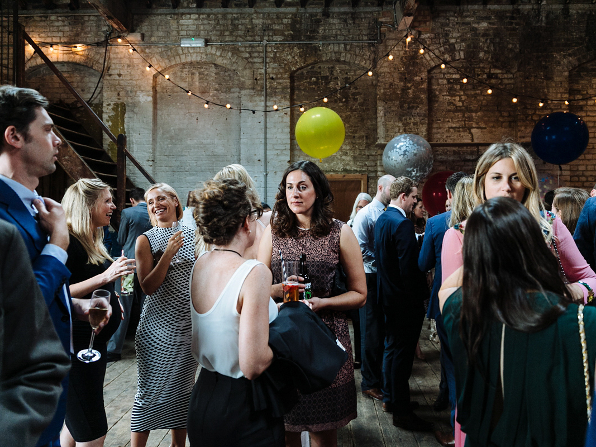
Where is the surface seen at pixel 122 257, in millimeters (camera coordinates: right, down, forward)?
(-827, 162, 1971)

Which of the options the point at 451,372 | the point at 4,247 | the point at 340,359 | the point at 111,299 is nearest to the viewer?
the point at 4,247

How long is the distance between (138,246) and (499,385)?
1.86 m

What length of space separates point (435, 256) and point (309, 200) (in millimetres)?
1336

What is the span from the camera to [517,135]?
8.08 m

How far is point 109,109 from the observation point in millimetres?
8089

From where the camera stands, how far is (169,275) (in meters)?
2.27

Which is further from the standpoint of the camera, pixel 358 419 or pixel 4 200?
pixel 358 419

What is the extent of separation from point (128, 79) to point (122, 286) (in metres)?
7.10

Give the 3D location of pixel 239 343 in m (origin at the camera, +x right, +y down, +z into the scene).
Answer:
(-0.18, 0.37, 1.30)

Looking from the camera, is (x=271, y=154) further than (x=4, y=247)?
Yes

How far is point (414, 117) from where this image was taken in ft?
26.2

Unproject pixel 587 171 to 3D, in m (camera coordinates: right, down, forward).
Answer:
(5.47, -0.98, 8.03)

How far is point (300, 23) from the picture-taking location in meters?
8.05

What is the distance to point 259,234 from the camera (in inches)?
105

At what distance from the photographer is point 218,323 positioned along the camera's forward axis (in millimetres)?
1378

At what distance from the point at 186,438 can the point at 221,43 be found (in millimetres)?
7194

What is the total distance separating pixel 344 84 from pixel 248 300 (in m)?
7.57

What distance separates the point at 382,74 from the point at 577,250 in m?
6.95

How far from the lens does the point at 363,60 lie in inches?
318

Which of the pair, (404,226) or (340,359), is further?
(404,226)

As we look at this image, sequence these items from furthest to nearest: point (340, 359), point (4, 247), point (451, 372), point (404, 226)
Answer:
point (404, 226) → point (451, 372) → point (340, 359) → point (4, 247)

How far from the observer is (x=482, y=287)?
3.59 ft
